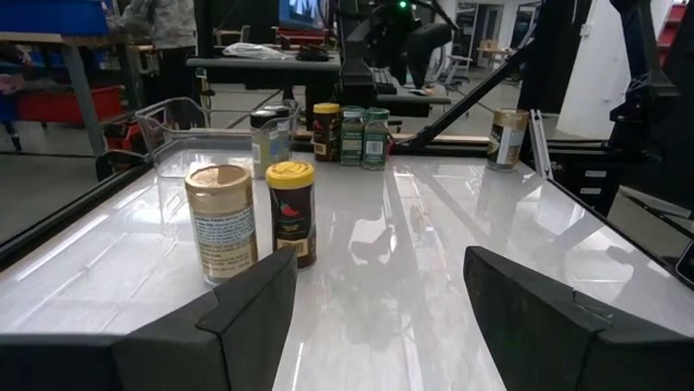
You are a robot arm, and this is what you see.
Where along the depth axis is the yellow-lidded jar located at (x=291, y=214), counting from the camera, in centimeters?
around 34.9 centimeters

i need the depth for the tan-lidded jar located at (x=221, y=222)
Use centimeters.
around 31.4 centimeters

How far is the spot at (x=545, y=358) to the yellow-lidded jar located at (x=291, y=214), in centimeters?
around 29.7 centimeters

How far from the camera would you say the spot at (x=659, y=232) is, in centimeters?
around 231.9 centimeters

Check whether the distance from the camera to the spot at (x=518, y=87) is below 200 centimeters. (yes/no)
yes

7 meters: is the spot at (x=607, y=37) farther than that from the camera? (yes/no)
no

